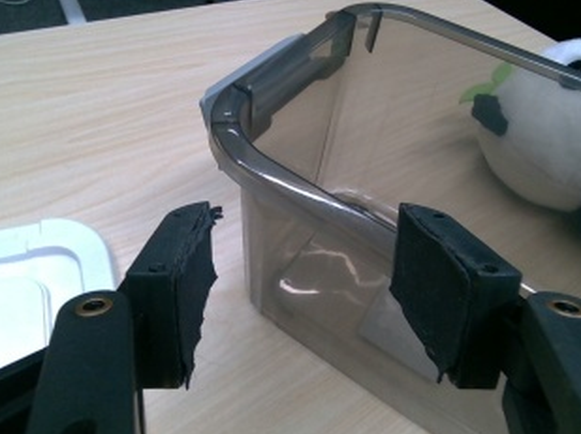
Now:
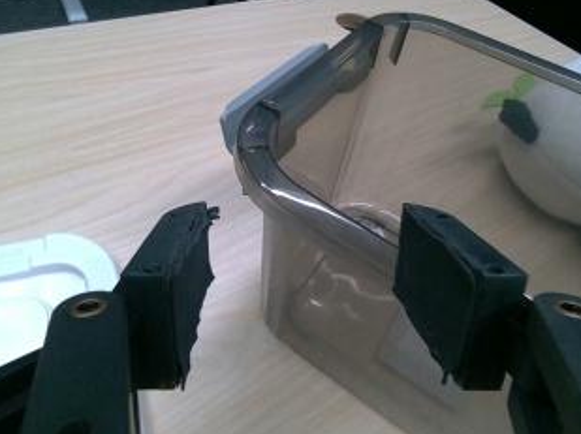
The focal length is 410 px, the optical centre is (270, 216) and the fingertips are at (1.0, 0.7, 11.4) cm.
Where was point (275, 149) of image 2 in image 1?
[248, 128]
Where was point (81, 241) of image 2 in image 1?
[75, 226]
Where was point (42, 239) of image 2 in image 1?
[38, 224]
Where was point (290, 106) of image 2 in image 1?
[264, 88]
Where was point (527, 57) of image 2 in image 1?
[498, 44]
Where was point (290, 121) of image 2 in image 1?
[264, 102]
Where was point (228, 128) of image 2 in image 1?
[205, 109]
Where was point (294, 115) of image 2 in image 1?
[268, 97]
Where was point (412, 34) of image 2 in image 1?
[385, 23]
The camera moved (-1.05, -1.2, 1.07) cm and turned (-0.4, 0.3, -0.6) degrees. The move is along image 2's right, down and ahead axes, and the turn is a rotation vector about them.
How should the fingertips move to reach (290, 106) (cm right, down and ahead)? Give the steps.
In image 1: (264, 88)
Lens distortion: small
Corrected for the turn = (264, 88) rotated by (0.4, -0.3, 0.6) degrees = (263, 85)
Shift in x = 263 - 290 = -27 px
Pixels from centre = 263 - 270 = -7 px
Depth = (focal length * move right - pixels from centre * move ahead) / shift = (410 * (-1.05) - (-7) * 1.07) / (-27) = (-430.5 - (-7.49)) / (-27) = -423.01 / (-27) = 15.7 cm
Right of the camera = (x - centre x) * depth / focal length = (290 - 270) * 15.7 / 410 = 0.8 cm
Down from the camera = (y - centre y) * depth / focal length = (106 - 216) * 15.7 / 410 = -4.2 cm
Offset = (right, down, depth) - fingertips = (0.8, -4.2, 15.7) - (1.0, 0.7, 11.4) = (-0.2, -4.9, 4.3) cm
Between the fingers? no
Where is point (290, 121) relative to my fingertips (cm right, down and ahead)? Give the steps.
In image 1: (264, 102)
Lens distortion: small
Corrected for the turn = (264, 102) rotated by (0.4, -0.3, 0.6) degrees = (263, 99)
Shift in x = 263 - 290 = -27 px
Pixels from centre = 263 - 270 = -7 px
Depth = (focal length * move right - pixels from centre * move ahead) / shift = (410 * (-1.05) - (-7) * 1.07) / (-27) = (-430.5 - (-7.49)) / (-27) = -423.01 / (-27) = 15.7 cm
Right of the camera = (x - centre x) * depth / focal length = (290 - 270) * 15.7 / 410 = 0.8 cm
Down from the camera = (y - centre y) * depth / focal length = (121 - 216) * 15.7 / 410 = -3.6 cm
Offset = (right, down, depth) - fingertips = (0.8, -3.6, 15.7) - (1.0, 0.7, 11.4) = (-0.2, -4.3, 4.3) cm
Between the fingers? no
